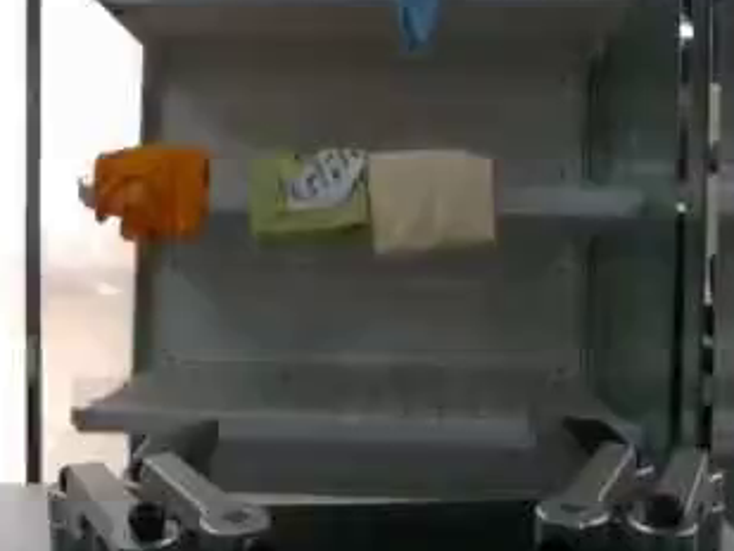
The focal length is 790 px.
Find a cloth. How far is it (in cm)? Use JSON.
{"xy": [428, 186], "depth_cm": 122.4}
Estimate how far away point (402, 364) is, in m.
1.613
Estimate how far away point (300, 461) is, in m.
1.596
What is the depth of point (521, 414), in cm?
127.3
